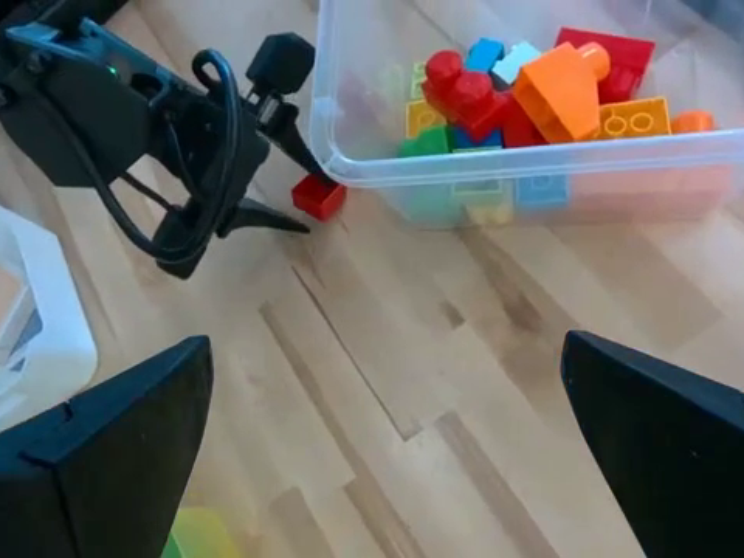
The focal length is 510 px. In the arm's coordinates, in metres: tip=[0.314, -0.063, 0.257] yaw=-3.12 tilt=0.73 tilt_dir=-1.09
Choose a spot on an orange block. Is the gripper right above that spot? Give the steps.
Orange block: pixel (557, 95)
Where the gripper would land: (509, 405)
Gap right in the image ≈ 0.051 m
Gap up in the image ≈ 0.193 m
Image right, in the arm's axes = (cos(yaw), sin(yaw)) = (cos(-3.12), sin(-3.12)) = (-1.000, -0.022)
Image up, in the arm's axes = (-sin(yaw), cos(yaw)) = (0.022, -1.000)
Move = gap right × image right + gap up × image up = 0.051 × (-1.000, -0.022) + 0.193 × (0.022, -1.000) = (-0.047, -0.194) m
New position = tip + move = (0.314, -0.063) + (-0.047, -0.194) = (0.267, -0.257) m
Length of the move = √((-0.047)² + (-0.194)²) = 0.200 m
Lined up (within 0.02 m)? 0.200 ≥ 0.02, so no
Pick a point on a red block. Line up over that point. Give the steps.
Red block: pixel (318, 199)
Where the gripper would land: (509, 405)
Gap right in the image ≈ -0.130 m
Gap up in the image ≈ 0.160 m
Image right, in the arm's axes = (cos(yaw), sin(yaw)) = (cos(-3.12), sin(-3.12)) = (-1.000, -0.022)
Image up, in the arm's axes = (-sin(yaw), cos(yaw)) = (0.022, -1.000)
Move = gap right × image right + gap up × image up = -0.130 × (-1.000, -0.022) + 0.160 × (0.022, -1.000) = (0.134, -0.157) m
New position = tip + move = (0.314, -0.063) + (0.134, -0.157) = (0.448, -0.220) m
Length of the move = √(0.134² + (-0.157)²) = 0.206 m
Lined up before moving (within 0.02 m)? 0.206 ≥ 0.02, so no
